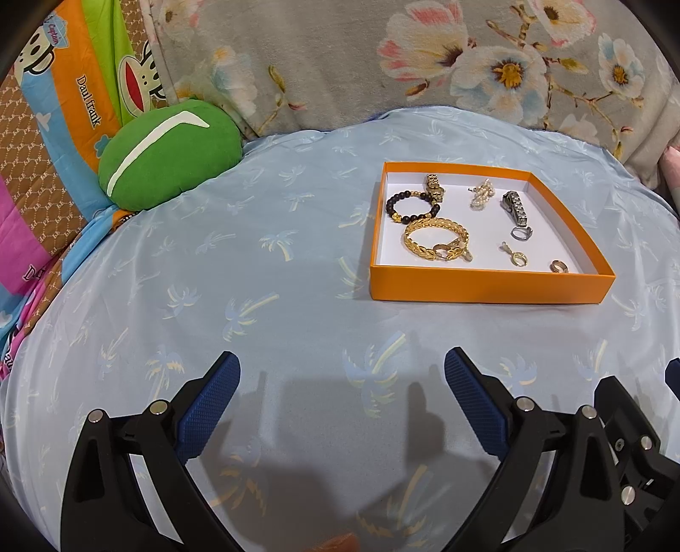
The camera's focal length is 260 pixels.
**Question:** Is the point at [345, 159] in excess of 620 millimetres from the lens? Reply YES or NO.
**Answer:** NO

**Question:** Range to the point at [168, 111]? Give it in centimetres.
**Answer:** 43.4 centimetres

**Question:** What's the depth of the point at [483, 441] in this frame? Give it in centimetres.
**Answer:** 6.4 centimetres

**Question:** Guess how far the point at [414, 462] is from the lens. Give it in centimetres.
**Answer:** 10.1 centimetres

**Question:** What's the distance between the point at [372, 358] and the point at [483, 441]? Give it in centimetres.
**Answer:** 9.1 centimetres

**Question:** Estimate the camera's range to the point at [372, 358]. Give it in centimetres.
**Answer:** 15.0 centimetres

